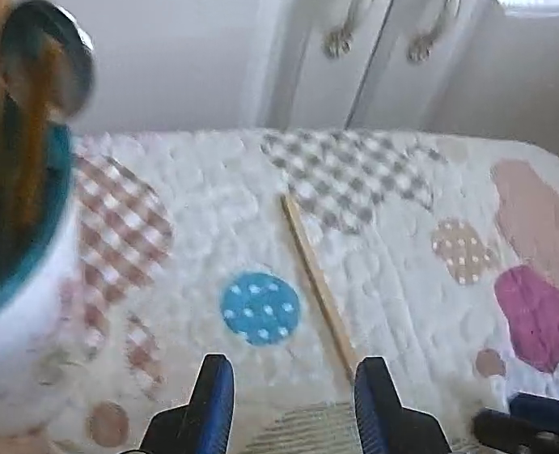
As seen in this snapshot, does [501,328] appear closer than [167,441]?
No

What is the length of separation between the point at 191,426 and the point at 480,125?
470mm

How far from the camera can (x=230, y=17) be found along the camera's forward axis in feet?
1.082

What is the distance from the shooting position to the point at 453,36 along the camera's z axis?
1.240 feet

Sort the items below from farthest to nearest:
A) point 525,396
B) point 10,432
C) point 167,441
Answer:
point 525,396, point 10,432, point 167,441

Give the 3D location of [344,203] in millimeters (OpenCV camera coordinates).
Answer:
(40, -15, 309)

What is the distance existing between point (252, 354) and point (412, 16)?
11.05 inches

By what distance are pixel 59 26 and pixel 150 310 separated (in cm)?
15.8

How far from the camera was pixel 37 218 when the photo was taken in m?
0.132

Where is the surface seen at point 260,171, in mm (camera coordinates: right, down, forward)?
(-12, -34, 311)

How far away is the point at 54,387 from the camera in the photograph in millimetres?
178

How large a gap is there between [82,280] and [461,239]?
0.759 feet

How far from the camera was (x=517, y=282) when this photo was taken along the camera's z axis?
0.298 meters

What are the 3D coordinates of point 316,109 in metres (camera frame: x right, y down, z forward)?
(0.032, -0.101, 0.420)

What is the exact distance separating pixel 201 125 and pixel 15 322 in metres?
0.301

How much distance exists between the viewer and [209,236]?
10.90 inches

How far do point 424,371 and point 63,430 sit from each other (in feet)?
0.601

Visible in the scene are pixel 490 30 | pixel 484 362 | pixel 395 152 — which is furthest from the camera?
pixel 490 30

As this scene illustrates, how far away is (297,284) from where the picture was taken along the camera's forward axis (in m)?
0.269

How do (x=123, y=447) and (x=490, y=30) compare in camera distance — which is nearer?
(x=123, y=447)

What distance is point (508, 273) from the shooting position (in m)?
0.301

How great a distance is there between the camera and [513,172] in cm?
36.2

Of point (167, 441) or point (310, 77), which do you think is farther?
point (310, 77)
